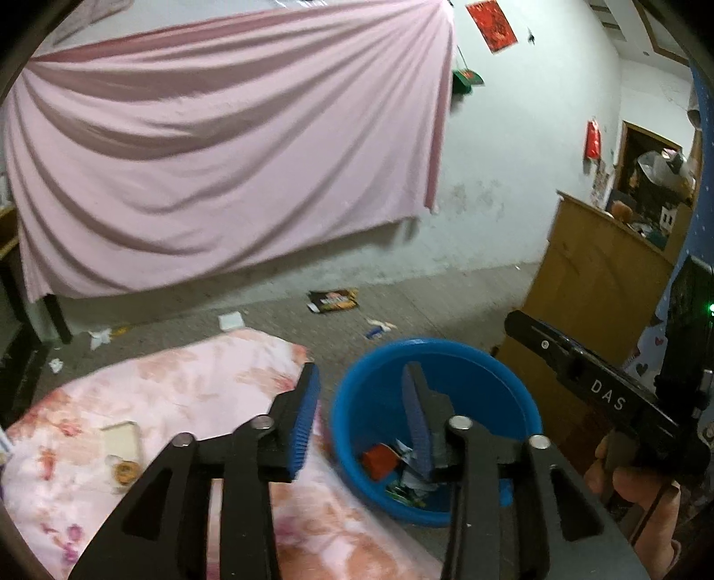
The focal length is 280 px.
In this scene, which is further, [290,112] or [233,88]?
[290,112]

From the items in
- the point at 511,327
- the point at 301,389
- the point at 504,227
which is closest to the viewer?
the point at 301,389

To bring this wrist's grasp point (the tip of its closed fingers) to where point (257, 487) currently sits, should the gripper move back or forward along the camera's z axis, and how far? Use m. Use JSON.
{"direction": "back", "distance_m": 0.077}

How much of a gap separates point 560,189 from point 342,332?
2.01 metres

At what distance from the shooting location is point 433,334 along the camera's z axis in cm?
112.4

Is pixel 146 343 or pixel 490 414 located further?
pixel 146 343

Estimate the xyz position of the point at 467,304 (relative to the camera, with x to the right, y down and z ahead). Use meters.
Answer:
(0.563, 0.020, 1.340)

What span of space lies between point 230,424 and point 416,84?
3.871 ft

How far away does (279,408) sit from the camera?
91mm

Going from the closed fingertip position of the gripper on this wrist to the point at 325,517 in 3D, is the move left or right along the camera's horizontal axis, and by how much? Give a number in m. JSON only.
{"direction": "left", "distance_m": 0.024}

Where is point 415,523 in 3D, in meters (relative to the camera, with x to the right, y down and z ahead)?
(0.053, 0.206, 0.188)

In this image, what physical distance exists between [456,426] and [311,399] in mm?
58

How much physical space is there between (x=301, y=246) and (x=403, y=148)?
55.9 centimetres

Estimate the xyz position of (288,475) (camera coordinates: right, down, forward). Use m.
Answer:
(-0.020, 0.051, 0.066)

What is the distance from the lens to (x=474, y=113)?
3.376 ft

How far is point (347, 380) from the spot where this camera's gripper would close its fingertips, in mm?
205

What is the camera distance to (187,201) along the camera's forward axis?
0.74m

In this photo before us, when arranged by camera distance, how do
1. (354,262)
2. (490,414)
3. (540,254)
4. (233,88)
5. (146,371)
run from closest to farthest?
(146,371) → (490,414) → (233,88) → (354,262) → (540,254)

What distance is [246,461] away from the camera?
0.06 m

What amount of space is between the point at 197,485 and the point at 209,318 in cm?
113.1

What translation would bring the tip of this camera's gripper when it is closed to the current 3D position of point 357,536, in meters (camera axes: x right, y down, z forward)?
(-0.001, 0.139, 0.016)

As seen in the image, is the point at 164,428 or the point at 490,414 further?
the point at 490,414

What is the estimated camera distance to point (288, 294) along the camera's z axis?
120.5 centimetres

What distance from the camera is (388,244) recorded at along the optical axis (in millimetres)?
1284

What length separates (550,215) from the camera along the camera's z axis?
1.70 metres

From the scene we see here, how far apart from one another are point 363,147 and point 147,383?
975mm

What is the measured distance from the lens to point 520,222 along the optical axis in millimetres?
1600
